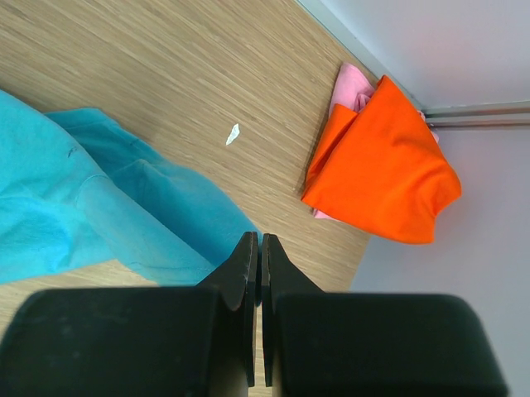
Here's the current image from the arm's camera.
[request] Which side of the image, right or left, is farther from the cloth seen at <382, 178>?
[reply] left
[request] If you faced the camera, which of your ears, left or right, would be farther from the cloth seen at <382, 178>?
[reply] right
